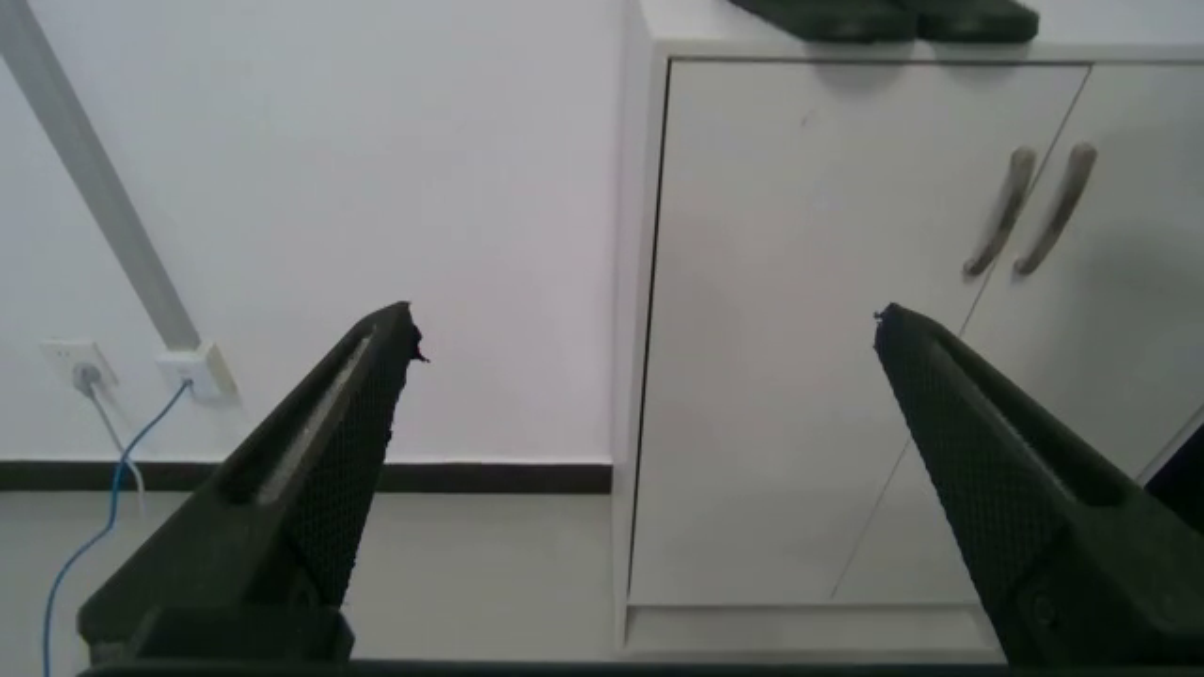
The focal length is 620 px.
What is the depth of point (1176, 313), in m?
0.445
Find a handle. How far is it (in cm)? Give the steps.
Location: (1022, 168)
Edges: (976, 275), (1031, 149)
Size in the image = √((1031 - 976)² + (275 - 149)²) = 137 px
Physical size ≈ 8.2 cm
Distance = focal length · physical size / size in the image = 620 · 8.2 / 137 = 37.1 cm
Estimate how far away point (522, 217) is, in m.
0.657
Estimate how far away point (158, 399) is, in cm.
80.2
